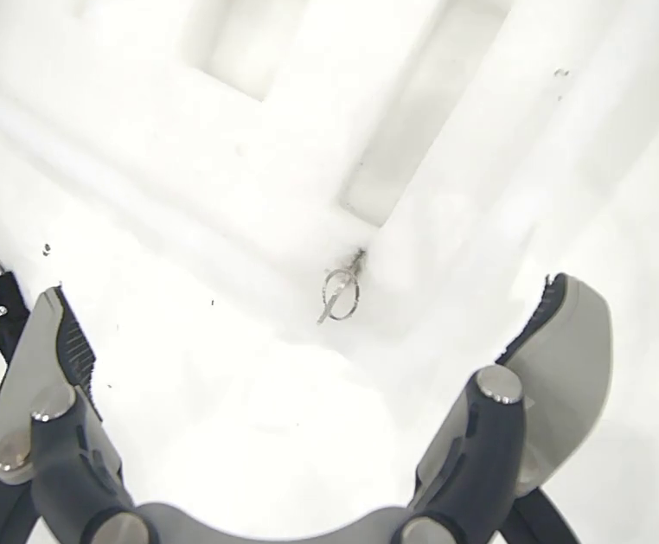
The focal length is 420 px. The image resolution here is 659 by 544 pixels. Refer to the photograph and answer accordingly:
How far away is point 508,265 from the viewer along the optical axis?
0.643 ft

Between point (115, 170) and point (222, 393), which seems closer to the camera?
point (115, 170)

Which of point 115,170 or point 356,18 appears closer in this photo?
point 356,18

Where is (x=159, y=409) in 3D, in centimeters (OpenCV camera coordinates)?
(-11.6, 9.3, 27.2)

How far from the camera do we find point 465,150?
0.16 metres

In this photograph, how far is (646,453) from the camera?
0.654 ft

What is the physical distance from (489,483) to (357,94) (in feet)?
0.49

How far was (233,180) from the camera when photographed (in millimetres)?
188

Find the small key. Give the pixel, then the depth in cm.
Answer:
(341,293), 18.4 cm

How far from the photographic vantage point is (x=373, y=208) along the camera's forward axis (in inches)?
7.00

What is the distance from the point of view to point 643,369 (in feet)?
0.63

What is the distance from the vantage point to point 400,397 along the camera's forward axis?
225 millimetres

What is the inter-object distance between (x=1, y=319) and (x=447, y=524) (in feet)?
1.08

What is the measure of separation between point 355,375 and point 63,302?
0.16 m

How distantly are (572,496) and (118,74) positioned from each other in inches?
12.21

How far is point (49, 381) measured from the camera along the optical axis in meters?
0.09

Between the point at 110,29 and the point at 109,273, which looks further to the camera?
the point at 109,273

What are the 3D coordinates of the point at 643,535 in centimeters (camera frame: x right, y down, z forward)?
(15.7, 13.1, 20.7)

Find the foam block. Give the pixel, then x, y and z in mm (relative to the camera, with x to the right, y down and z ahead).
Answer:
(165, 153), at (-80, -57, 192)
